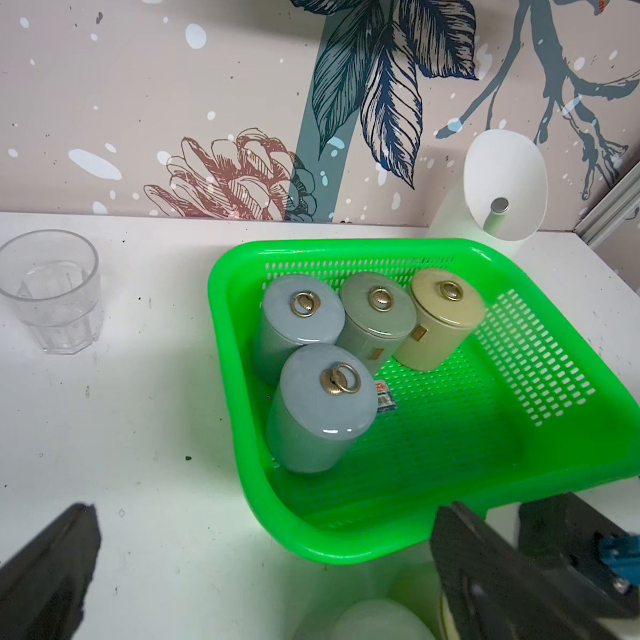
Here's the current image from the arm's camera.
(1) If the robot was trying to centre the bright green basket at pixel x=517, y=425, did its aim overshoot to the left?
Solution: Yes.
(2) Of the two upright gridlines in a rule-of-thirds overlay, which one, left or right, is closer to the bright green basket at pixel x=517, y=425?
Solution: Right.
